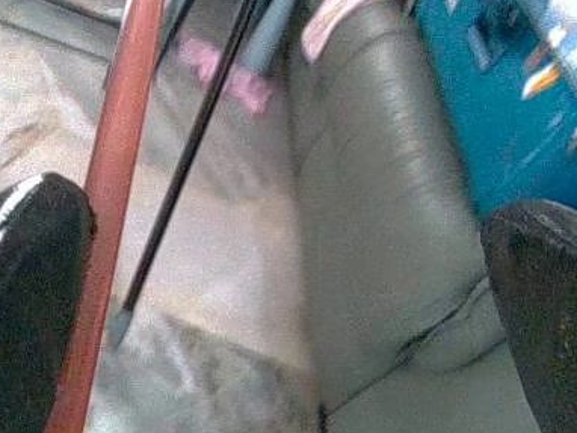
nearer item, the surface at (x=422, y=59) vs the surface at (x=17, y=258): surface at (x=17, y=258)
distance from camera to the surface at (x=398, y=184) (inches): 33.7
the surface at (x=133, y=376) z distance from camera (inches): 35.1
